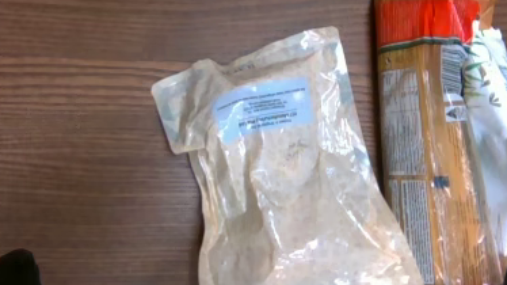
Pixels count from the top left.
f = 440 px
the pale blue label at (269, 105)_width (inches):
1.3
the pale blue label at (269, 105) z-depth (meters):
0.312
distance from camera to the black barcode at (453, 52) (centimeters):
31.3
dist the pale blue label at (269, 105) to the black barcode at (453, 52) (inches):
5.4
